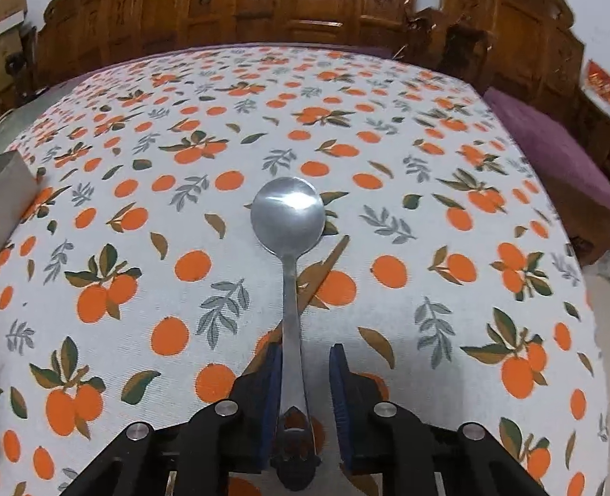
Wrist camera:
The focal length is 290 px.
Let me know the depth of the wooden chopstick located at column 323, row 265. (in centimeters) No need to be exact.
Around 16 centimeters.
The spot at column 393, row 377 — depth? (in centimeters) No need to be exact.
12 centimeters.
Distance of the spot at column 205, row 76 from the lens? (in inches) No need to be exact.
Somewhere near 14 inches.
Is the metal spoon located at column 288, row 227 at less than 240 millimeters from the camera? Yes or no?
Yes
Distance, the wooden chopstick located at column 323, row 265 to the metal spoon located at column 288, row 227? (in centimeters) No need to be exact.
Around 3 centimeters, point to point.
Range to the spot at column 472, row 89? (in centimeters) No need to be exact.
I'd say 43 centimeters.
